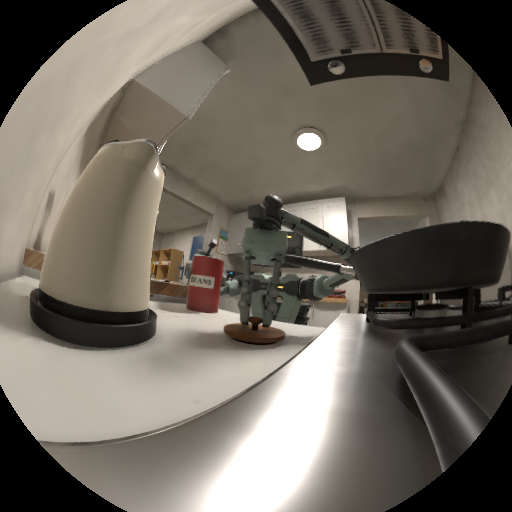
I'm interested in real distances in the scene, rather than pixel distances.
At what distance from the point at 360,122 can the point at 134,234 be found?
1935 millimetres

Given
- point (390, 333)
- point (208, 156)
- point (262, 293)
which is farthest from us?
point (208, 156)

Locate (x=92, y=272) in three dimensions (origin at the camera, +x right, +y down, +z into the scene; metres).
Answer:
(-0.140, 0.014, 0.100)

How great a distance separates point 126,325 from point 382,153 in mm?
2350

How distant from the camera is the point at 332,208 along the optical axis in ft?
7.405

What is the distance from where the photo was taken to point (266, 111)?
1220 mm

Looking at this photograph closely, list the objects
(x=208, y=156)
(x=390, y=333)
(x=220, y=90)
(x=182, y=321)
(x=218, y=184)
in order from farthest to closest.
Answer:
(x=218, y=184)
(x=208, y=156)
(x=220, y=90)
(x=182, y=321)
(x=390, y=333)

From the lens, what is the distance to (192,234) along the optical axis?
4.498m

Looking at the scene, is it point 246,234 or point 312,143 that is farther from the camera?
point 312,143

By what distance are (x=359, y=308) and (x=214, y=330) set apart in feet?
26.506

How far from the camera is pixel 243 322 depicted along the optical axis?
0.242m

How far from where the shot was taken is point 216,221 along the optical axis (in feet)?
9.823

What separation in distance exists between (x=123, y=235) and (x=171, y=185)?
8.368 feet

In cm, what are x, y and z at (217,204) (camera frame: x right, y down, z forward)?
(-70.4, -94.2, 301.1)

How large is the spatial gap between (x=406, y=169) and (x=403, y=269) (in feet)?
8.126

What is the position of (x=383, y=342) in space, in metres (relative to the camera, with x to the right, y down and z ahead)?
(0.099, 0.067, 0.096)

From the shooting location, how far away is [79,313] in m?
0.085

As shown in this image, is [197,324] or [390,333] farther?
[197,324]

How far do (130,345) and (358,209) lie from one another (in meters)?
2.936

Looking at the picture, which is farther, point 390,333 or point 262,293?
point 262,293

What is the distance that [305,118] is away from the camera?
48.52 inches

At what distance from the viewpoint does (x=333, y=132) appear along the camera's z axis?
1.318 metres

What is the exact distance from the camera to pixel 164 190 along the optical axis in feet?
7.077
